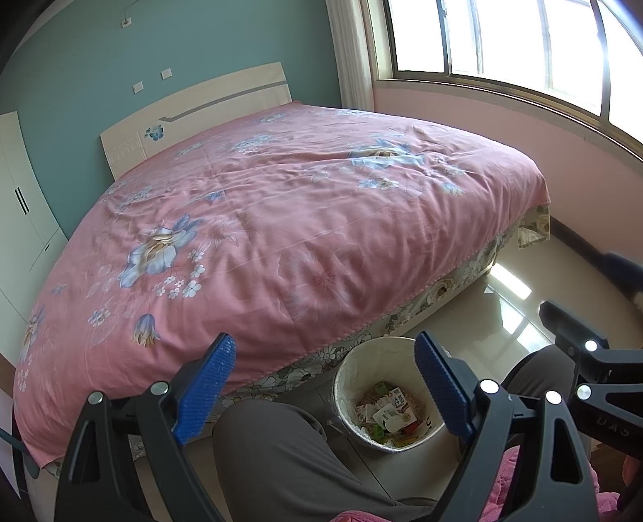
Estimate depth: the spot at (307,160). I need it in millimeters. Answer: 713 mm
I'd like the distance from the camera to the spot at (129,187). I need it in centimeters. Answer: 115.5 cm
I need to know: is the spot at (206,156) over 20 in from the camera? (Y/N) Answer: Y
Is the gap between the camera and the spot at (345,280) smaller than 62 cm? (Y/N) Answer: Y
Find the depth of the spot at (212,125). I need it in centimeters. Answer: 188.2 cm
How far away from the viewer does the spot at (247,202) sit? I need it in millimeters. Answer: 556 mm
